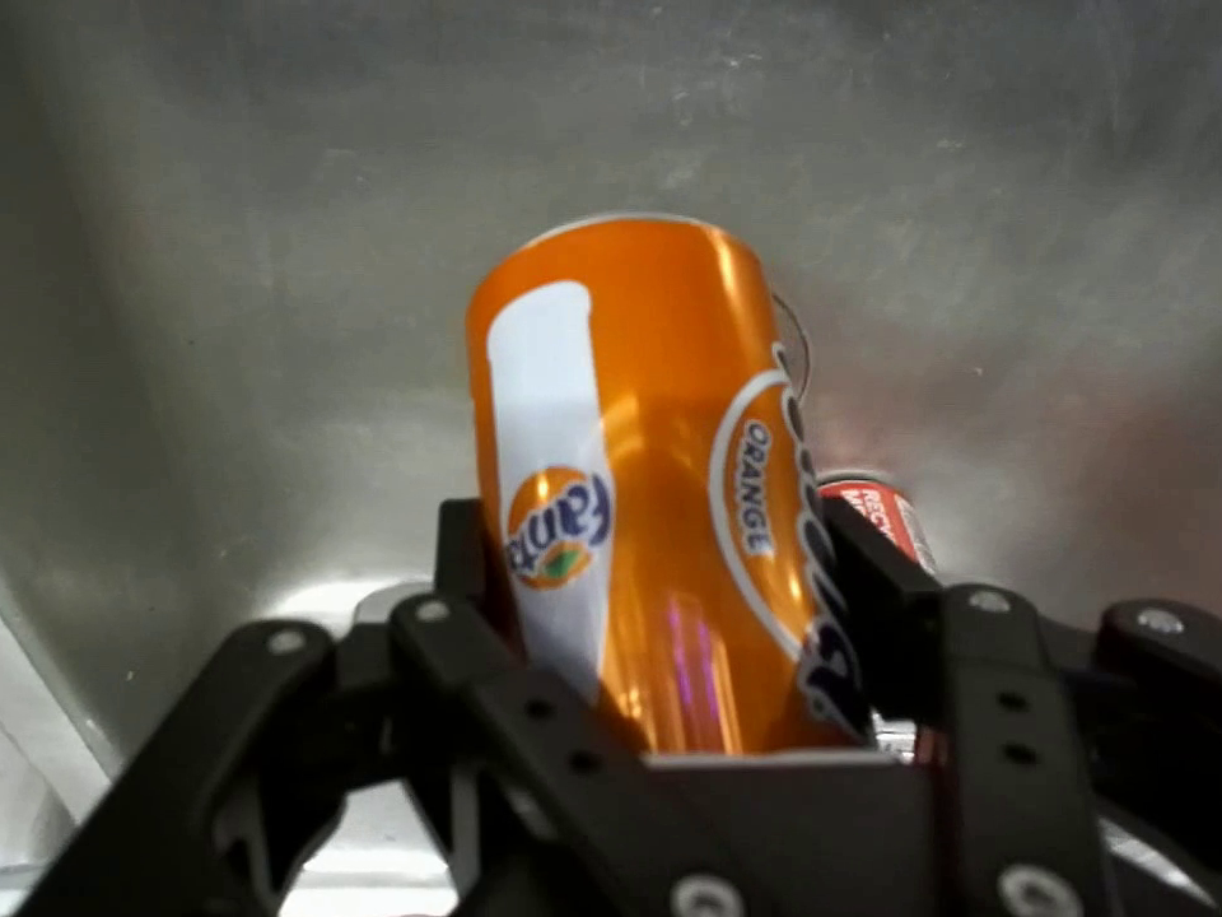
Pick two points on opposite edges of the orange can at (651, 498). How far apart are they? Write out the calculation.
Actual size: about 5.2 cm
Edges: (489, 536), (811, 462)
Size in the image = sqrt((811 - 489)^2 + (536 - 462)^2) = 330 px
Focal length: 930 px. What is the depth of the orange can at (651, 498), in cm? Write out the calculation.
Distance from the camera = focal length * actual size / size in the image = 930 * 5.2 / 330 = 14.7 cm
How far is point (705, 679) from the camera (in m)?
0.125
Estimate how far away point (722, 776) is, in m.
0.093
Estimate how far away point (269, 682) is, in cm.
10.9
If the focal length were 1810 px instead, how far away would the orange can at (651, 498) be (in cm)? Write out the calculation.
Distance from the camera = focal length * actual size / size in the image = 1810 * 5.2 / 330 = 28.5 cm
